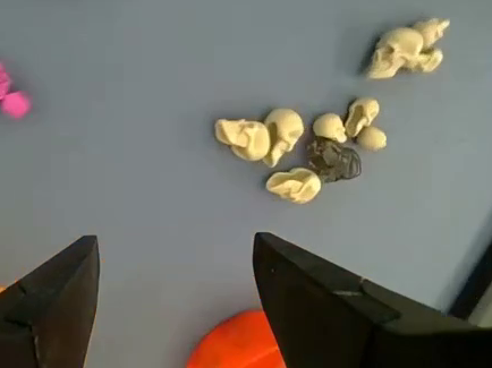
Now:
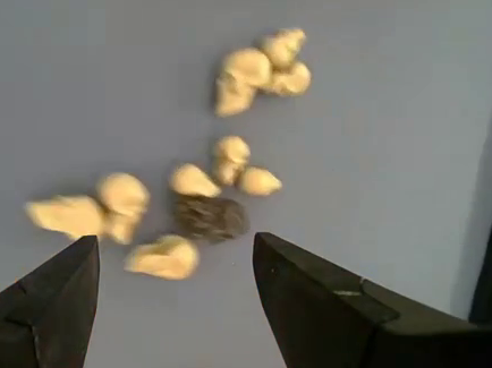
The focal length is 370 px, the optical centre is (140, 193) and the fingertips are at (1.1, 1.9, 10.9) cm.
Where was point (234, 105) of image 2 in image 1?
[386, 73]
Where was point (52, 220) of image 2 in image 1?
[236, 136]
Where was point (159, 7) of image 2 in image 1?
out of view
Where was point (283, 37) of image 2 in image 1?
[437, 25]
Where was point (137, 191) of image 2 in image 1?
[300, 127]
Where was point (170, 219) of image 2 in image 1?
[301, 156]
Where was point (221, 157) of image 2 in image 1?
[358, 112]
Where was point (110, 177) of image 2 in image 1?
[283, 112]
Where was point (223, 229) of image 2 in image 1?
[341, 171]
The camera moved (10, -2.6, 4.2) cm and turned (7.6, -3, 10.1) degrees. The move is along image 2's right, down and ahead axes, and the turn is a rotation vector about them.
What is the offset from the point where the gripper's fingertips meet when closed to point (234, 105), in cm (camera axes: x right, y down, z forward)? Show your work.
In image 1: (386, 73)
Lens distortion: small
Corrected for the turn = (386, 73) rotated by (-7.6, 3, -10.1) degrees = (383, 80)
Parallax in x = 383 - 234 = 149 px
Pixels from centre = 383 - 140 = 243 px
Depth = (focal length * move right - pixels from centre * move ahead) / parallax = (370 * 10 - 243 * 4.2) / 149 = (3700 - 1020.6) / 149 = 2679.4 / 149 = 18.0 cm
Right of the camera = (x - centre x) * depth / focal length = (234 - 140) * 18.0 / 370 = 4.6 cm
Down from the camera = (y - centre y) * depth / focal length = (105 - 193) * 18.0 / 370 = -4.3 cm
From the fingertips = (right, down, depth) - fingertips = (4.6, -4.3, 18.0) - (1.1, 1.9, 10.9) = (3.5, -6.2, 7.1) cm
If I closed now, would that point be between the fingertips? no
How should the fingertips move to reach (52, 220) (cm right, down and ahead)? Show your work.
In image 1: (236, 136)
Lens distortion: small
Corrected for the turn = (236, 136) rotated by (-7.6, 3, -10.1) degrees = (248, 167)
Parallax in x = 248 - 52 = 196 px
Pixels from centre = 248 - 140 = 108 px
Depth = (focal length * move right - pixels from centre * move ahead) / parallax = (370 * 10 - 108 * 4.2) / 196 = (3700 - 453.6) / 196 = 3246.4 / 196 = 16.6 cm
Right of the camera = (x - centre x) * depth / focal length = (52 - 140) * 16.6 / 370 = -3.9 cm
Down from the camera = (y - centre y) * depth / focal length = (220 - 193) * 16.6 / 370 = 1.2 cm
From the fingertips = (right, down, depth) - fingertips = (-3.9, 1.2, 16.6) - (1.1, 1.9, 10.9) = (-5.0, -0.7, 5.7) cm
If I closed now, would that point be between the fingertips? no
